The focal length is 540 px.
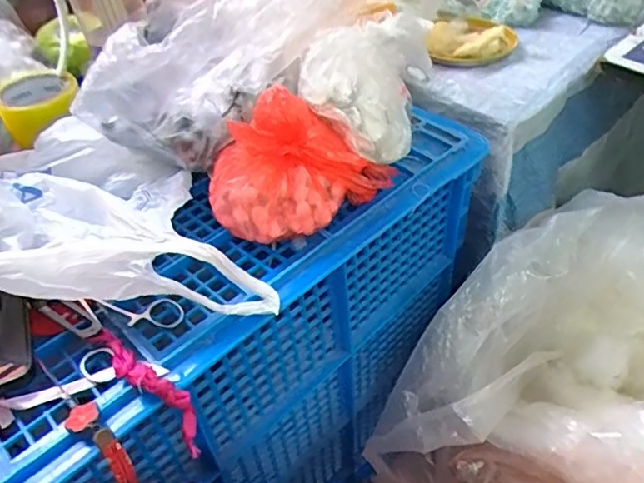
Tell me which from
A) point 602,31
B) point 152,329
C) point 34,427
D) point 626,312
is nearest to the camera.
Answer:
point 34,427

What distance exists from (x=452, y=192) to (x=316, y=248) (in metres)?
0.20

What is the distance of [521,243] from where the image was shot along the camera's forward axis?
1.909 ft

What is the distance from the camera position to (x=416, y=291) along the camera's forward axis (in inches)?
26.23

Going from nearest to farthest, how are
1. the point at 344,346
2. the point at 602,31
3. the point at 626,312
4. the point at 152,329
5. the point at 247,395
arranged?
the point at 152,329, the point at 247,395, the point at 344,346, the point at 626,312, the point at 602,31

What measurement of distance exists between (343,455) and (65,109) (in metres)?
0.55

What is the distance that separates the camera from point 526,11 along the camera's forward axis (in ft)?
2.51

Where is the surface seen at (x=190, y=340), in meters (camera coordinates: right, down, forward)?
(-0.105, 0.078, 0.433)

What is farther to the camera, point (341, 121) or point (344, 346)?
point (344, 346)

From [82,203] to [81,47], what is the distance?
0.35m

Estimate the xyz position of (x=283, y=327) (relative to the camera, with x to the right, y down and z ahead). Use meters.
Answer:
(-0.035, 0.079, 0.497)

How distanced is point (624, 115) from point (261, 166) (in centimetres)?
63.9

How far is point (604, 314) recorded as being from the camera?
0.68 m

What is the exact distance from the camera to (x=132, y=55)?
44.0 centimetres

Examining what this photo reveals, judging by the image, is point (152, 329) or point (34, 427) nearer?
point (34, 427)

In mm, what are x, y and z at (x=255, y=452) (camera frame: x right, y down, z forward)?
(-67, 214, 551)

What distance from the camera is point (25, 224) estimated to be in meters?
0.47

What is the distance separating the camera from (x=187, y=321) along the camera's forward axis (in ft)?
1.49

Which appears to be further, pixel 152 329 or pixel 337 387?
pixel 337 387

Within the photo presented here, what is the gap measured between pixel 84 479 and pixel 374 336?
344mm

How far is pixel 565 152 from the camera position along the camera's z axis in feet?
2.43

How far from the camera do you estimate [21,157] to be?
58.1 centimetres

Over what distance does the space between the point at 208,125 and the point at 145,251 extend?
6.43 inches
